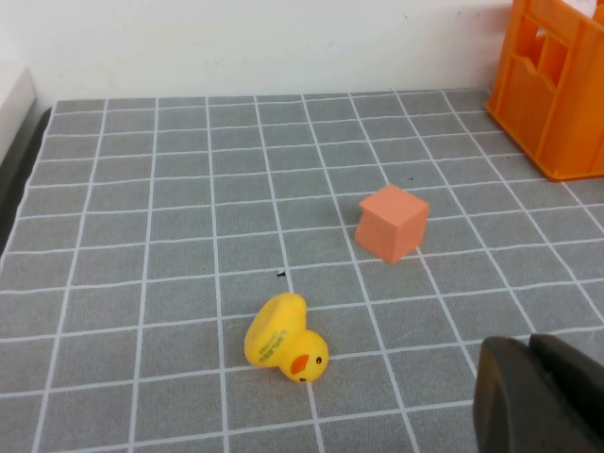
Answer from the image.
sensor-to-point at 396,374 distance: 13.7 in.
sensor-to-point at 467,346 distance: 14.4 in.
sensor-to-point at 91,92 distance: 24.4 in.
